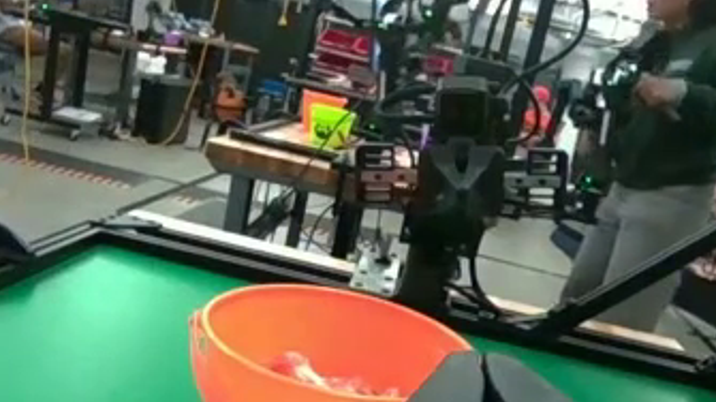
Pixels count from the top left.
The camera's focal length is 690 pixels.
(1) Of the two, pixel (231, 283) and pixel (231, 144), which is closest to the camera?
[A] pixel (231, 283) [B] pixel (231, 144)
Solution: A
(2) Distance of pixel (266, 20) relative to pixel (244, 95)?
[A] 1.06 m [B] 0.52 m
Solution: B
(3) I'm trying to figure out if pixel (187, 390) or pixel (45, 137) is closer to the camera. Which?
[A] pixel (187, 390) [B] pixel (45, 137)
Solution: A
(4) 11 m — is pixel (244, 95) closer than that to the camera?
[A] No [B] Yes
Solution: B
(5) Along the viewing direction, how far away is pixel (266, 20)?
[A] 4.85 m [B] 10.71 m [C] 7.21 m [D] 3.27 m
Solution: A
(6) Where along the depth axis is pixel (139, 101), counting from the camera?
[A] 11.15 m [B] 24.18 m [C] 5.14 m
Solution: C
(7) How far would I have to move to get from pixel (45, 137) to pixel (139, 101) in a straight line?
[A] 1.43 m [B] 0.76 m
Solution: B
